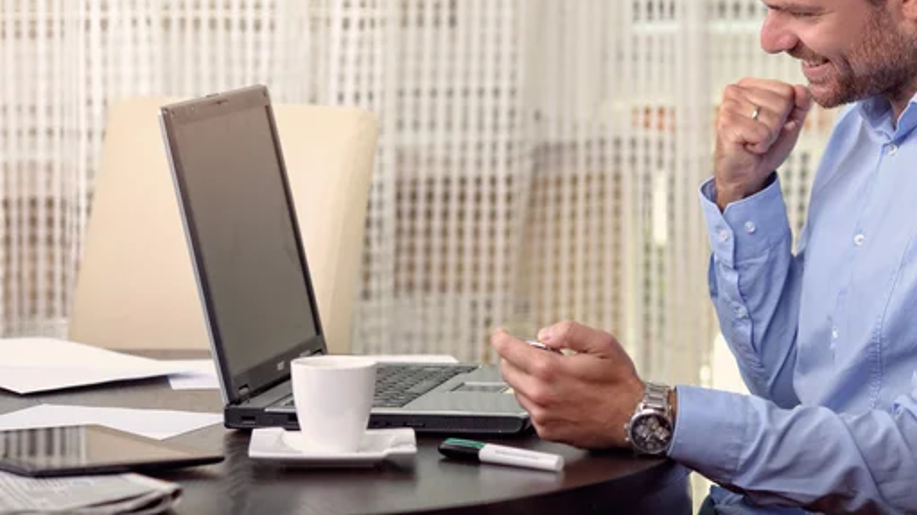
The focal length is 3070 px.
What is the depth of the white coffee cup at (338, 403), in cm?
247.2
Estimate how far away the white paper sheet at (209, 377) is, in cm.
289.3
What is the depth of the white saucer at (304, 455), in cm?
248.4
